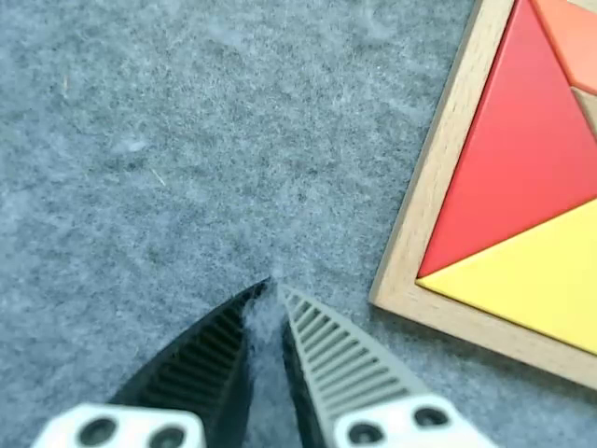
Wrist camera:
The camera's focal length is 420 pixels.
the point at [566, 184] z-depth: 0.128 m.
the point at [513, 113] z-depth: 0.129 m.
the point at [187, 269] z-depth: 0.132 m.
